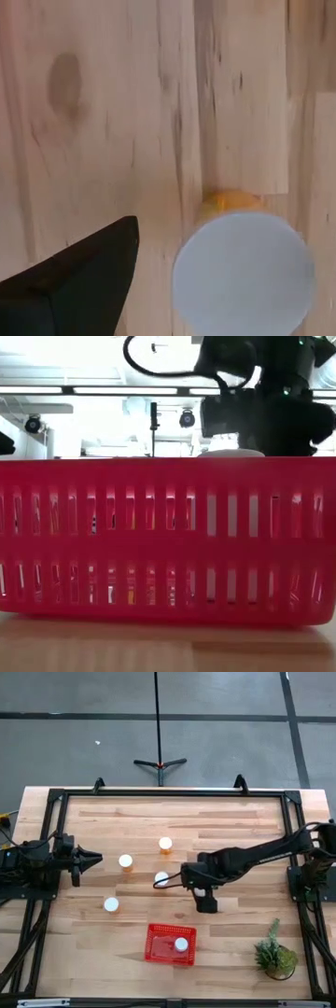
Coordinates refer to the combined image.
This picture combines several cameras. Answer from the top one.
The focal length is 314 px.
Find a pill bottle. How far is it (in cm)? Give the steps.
Location: (243, 276)
Edges: (183, 247), (311, 306)
Apparent span = sqrt((311 - 183)**2 + (306 - 247)**2) = 141 px
Real span ~ 4.4 cm
Distance from the camera = focal length * real span / apparent span = 314 * 4.4 / 141 = 9.8 cm
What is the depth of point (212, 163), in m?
0.157
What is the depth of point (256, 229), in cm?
9.3
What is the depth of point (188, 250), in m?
0.092
